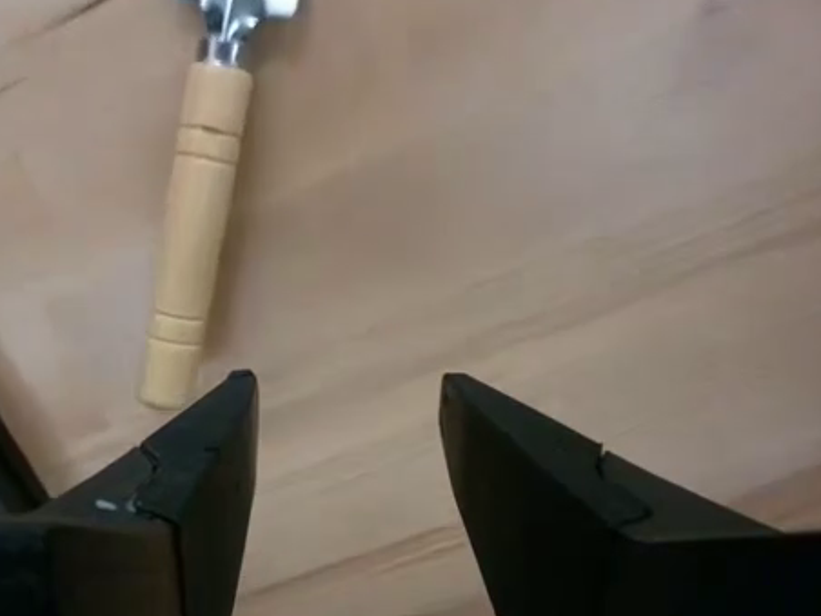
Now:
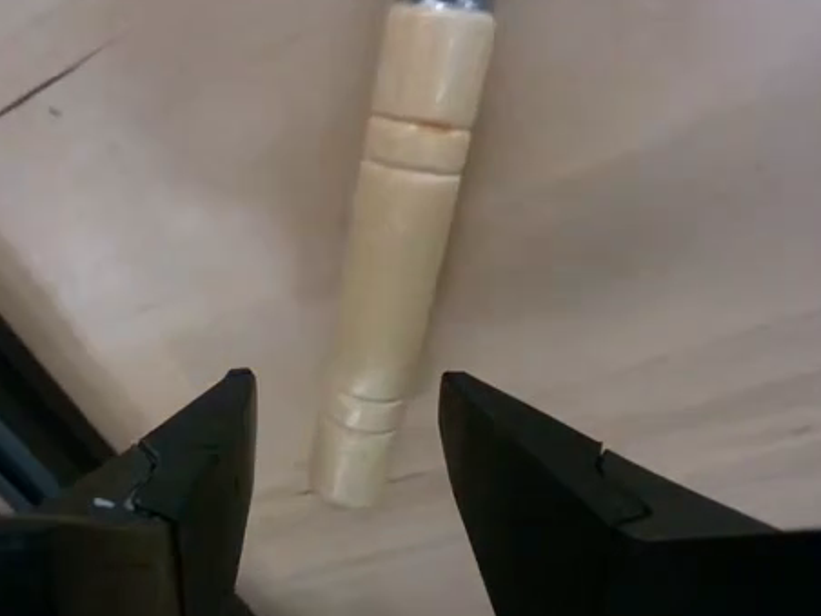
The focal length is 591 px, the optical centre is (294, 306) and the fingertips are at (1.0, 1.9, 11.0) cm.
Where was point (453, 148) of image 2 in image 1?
[230, 146]
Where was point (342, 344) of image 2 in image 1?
[159, 278]
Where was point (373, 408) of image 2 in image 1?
[182, 324]
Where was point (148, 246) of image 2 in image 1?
[35, 225]
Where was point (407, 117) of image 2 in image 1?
[199, 126]
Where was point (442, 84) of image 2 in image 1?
[219, 107]
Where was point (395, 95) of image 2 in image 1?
[191, 113]
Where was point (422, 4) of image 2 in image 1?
[207, 63]
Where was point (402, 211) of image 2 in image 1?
[196, 184]
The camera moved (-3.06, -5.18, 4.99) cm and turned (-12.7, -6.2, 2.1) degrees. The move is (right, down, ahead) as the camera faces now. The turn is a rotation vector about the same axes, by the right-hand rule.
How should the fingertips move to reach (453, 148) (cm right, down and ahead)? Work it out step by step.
In image 1: (230, 146)
Lens distortion: small
Without the rotation = (230, 146) rotated by (12.7, 6.2, -2.1) degrees = (283, -3)
Parallax in x = 283 - 453 = -170 px
Pixels from centre = 283 - 294 = -11 px
Depth = (focal length * move right - pixels from centre * move ahead) / parallax = (591 * (-3.06) - (-11) * 4.99) / (-170) = (-1808.46 - (-54.89)) / (-170) = -1753.57 / (-170) = 10.3 cm
Right of the camera = (x - centre x) * depth / focal length = (453 - 294) * 10.3 / 591 = 2.8 cm
Down from the camera = (y - centre y) * depth / focal length = (148 - 306) * 10.3 / 591 = -2.8 cm
Offset = (right, down, depth) - fingertips = (2.8, -2.8, 10.3) - (1.0, 1.9, 11.0) = (1.8, -4.7, -0.7) cm
Between the fingers? no
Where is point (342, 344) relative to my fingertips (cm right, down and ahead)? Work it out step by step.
In image 1: (159, 278)
Lens distortion: small
Without the rotation = (159, 278) rotated by (12.7, 6.2, -2.1) degrees = (218, 149)
Parallax in y = 149 - 344 = -195 px
Pixels from centre = 149 - 306 = -157 px
Depth = (focal length * move down - pixels from centre * move ahead) / parallax = (591 * (-5.18) - (-157) * 4.99) / (-195) = (-3061.38 - (-783.43)) / (-195) = -2277.95 / (-195) = 11.7 cm
Right of the camera = (x - centre x) * depth / focal length = (342 - 294) * 11.7 / 591 = 1.0 cm
Down from the camera = (y - centre y) * depth / focal length = (344 - 306) * 11.7 / 591 = 0.8 cm
Offset = (right, down, depth) - fingertips = (1.0, 0.8, 11.7) - (1.0, 1.9, 11.0) = (0.0, -1.1, 0.7) cm
Between the fingers? maybe
